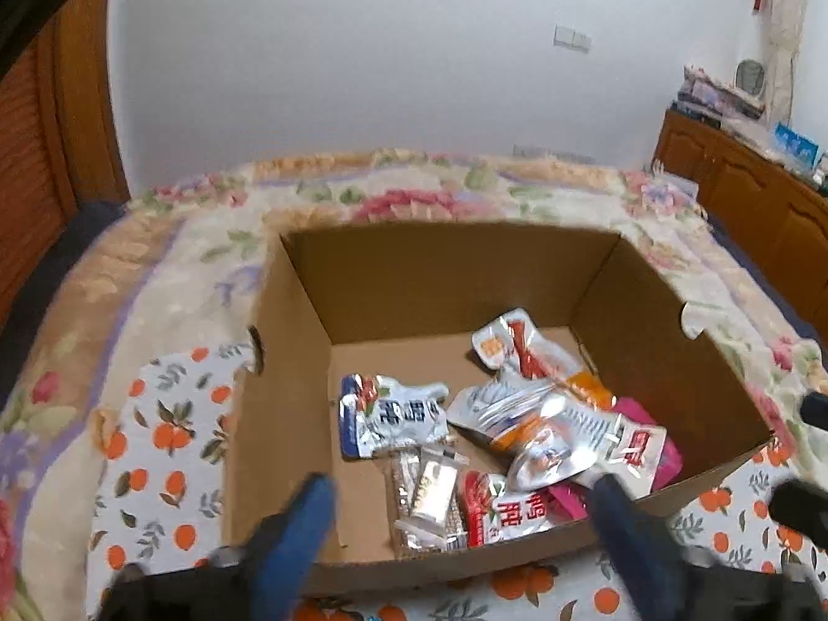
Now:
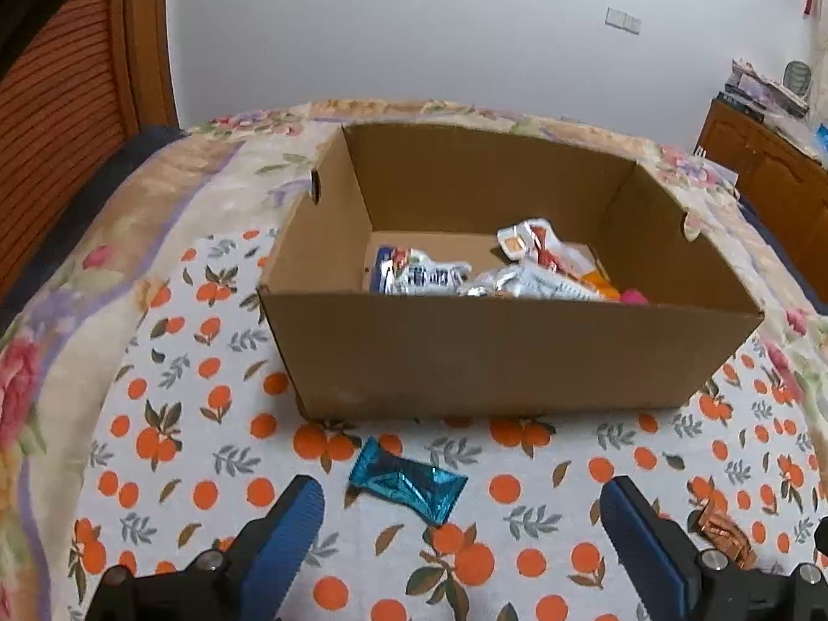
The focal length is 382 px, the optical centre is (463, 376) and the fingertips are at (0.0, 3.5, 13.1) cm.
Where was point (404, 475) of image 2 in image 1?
out of view
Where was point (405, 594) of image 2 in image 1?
out of view
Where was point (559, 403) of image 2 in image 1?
[561, 551]
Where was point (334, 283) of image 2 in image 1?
[299, 435]
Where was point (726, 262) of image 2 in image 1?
[730, 366]
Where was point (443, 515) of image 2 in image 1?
out of view
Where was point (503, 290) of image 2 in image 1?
[487, 419]
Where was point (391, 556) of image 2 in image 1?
out of view
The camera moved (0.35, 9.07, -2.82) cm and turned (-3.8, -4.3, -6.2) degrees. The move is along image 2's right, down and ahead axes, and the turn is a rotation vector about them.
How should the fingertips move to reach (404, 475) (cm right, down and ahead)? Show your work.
Same point in image 1: out of view, so can't triangulate
Estimated depth ≈ 22.0 cm
Right of the camera ≈ -3.5 cm
Down from the camera ≈ 5.9 cm
From the fingertips = (right, down, depth) - fingertips = (-3.5, 5.9, 22.0) - (0.0, 3.5, 13.1) = (-3.5, 2.4, 8.9) cm
Would the fingertips close on that exact spot? no
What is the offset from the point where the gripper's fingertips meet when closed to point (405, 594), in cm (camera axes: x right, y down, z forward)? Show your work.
Same point in image 1: out of view, so can't triangulate
Estimated depth ≈ 19.4 cm
Right of the camera ≈ -3.3 cm
Down from the camera ≈ 12.7 cm
From the fingertips = (right, down, depth) - fingertips = (-3.3, 12.7, 19.4) - (0.0, 3.5, 13.1) = (-3.3, 9.2, 6.3) cm
Would the fingertips close on that exact spot? no
